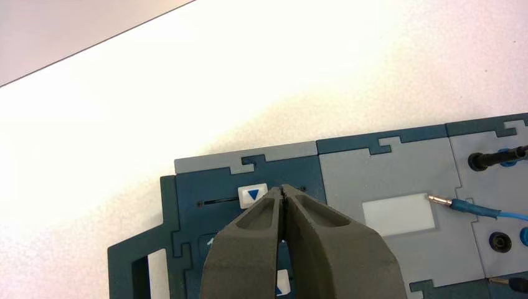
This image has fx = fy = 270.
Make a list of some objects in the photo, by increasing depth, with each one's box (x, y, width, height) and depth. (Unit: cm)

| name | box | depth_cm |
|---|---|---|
| blue probe cable | [428, 195, 100, 26] | 17.9 |
| gray and blue task board | [108, 113, 420, 186] | 18.8 |
| black cable plug | [468, 145, 60, 26] | 18.8 |

